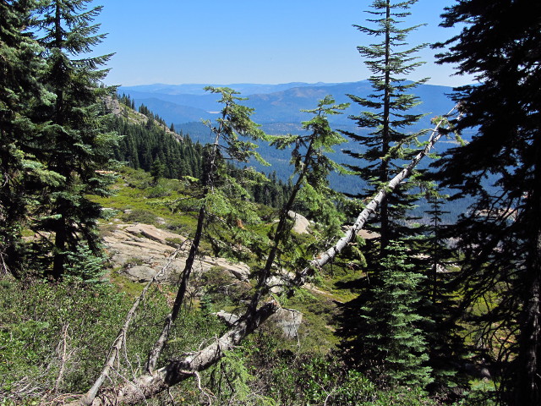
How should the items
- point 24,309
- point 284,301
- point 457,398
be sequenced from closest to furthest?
point 284,301, point 24,309, point 457,398

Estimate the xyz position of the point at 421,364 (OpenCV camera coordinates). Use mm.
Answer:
(5626, 6004, 12070)

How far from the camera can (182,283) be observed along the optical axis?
8.80 meters

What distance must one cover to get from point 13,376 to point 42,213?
27.1ft

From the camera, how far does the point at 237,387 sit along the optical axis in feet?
21.0

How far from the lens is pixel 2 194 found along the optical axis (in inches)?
421

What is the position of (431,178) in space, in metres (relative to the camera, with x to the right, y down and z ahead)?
(3.10, -0.46, 6.23)

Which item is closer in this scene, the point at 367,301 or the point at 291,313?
the point at 367,301

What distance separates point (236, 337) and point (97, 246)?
31.4ft

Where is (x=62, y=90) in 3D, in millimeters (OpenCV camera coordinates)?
(-7855, -4222, 12203)

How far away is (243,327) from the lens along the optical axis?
797 cm

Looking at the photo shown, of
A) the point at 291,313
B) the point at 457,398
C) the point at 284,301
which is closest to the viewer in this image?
the point at 284,301

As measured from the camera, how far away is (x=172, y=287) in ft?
33.0

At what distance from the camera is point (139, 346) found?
9656 mm

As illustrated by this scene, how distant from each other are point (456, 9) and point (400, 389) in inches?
335

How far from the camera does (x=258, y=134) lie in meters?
8.77

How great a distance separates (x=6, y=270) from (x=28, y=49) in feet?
22.1

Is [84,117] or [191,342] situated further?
[84,117]

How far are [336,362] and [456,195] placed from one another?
570 cm

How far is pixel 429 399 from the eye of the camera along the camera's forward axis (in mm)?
7766

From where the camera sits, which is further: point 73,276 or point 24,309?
point 73,276

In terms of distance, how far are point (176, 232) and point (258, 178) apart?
1027 inches

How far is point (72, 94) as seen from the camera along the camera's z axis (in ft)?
41.5
